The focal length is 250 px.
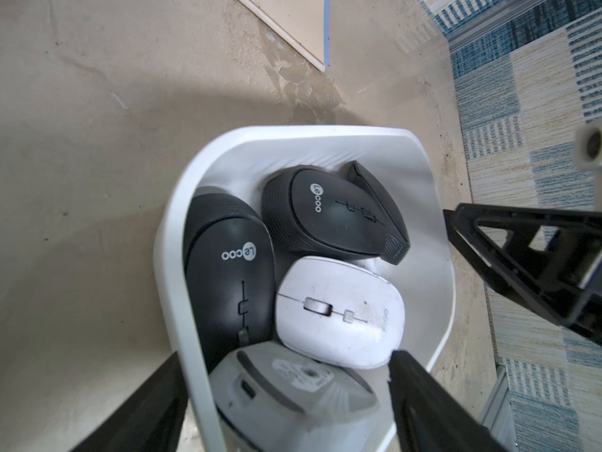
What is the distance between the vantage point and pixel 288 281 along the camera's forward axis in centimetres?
13.6

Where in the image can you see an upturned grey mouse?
(288, 392)

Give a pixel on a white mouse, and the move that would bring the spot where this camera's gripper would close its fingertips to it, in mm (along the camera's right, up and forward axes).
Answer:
(339,313), offset (22, 7, 34)

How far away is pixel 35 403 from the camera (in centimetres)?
9.6

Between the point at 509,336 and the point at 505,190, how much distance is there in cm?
30.8

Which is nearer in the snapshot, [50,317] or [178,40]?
[50,317]

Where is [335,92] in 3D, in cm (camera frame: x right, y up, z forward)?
(3.4, 12.7, 25.4)

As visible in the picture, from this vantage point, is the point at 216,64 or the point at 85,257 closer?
the point at 85,257

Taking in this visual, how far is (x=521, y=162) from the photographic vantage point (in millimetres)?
580

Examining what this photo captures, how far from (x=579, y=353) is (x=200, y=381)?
72.4cm

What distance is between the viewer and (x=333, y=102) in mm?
251

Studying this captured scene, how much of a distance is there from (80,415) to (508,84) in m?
0.841

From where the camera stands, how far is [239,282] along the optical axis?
117 millimetres

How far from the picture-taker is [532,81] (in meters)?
0.562

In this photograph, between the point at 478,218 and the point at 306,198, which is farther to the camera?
the point at 478,218

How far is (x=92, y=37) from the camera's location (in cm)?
12.0

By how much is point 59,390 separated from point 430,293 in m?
0.240

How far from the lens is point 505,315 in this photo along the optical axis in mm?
572

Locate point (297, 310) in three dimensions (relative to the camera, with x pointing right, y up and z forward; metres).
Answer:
(-0.003, -0.040, 0.130)
